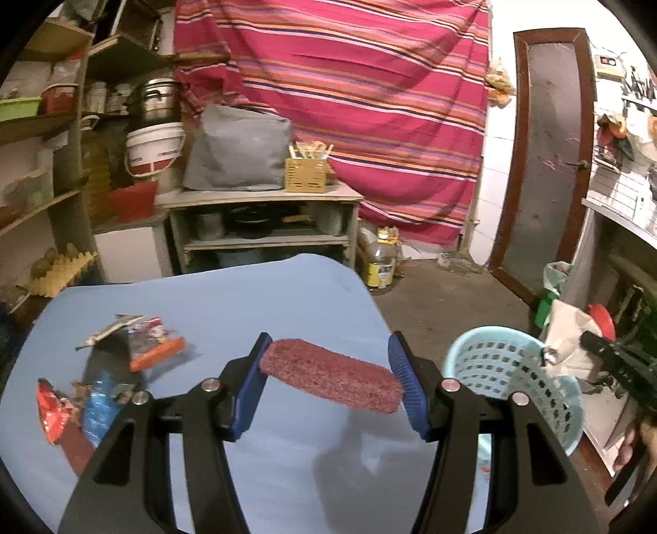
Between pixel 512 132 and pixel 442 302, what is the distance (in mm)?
1259

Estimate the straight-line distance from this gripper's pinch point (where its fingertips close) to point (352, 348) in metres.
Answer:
0.216

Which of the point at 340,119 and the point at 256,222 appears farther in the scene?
the point at 340,119

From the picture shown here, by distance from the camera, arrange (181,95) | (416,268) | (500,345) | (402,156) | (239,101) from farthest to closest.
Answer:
1. (416,268)
2. (402,156)
3. (239,101)
4. (181,95)
5. (500,345)

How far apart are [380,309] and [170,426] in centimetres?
123.0

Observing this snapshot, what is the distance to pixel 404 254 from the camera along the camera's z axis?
1.642m

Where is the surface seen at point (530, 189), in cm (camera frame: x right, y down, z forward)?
(128.0, -50.4, 116.4)

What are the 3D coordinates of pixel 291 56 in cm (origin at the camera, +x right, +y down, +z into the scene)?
(-18.0, -103.0, 89.3)

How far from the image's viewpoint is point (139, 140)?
754 millimetres

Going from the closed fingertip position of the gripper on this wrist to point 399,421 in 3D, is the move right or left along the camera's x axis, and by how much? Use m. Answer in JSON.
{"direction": "right", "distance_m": 0.077}

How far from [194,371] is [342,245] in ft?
2.825

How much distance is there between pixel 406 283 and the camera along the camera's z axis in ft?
4.765

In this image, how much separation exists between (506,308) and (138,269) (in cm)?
188.5

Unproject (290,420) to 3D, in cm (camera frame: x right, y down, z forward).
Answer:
(-4.0, 15.9, 23.1)

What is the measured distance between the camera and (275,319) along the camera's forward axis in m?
0.374

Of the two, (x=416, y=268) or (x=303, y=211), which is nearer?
(x=303, y=211)

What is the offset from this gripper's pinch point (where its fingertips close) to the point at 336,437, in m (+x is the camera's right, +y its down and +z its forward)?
(0.008, 0.135, 0.085)

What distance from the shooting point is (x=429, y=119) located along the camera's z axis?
117.8cm

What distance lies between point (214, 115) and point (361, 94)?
731 mm

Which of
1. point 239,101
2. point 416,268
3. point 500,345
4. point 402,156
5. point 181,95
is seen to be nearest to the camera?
point 500,345

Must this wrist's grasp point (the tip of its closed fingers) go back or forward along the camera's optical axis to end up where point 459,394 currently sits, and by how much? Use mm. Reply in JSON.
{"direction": "back", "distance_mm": 66}

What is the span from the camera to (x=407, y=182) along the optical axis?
53.22 inches

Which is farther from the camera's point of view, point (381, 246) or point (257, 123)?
point (381, 246)

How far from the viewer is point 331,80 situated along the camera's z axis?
995 mm

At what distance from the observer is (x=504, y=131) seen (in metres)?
1.225

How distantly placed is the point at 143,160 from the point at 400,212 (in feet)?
4.560

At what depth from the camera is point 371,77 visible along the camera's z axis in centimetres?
100.9
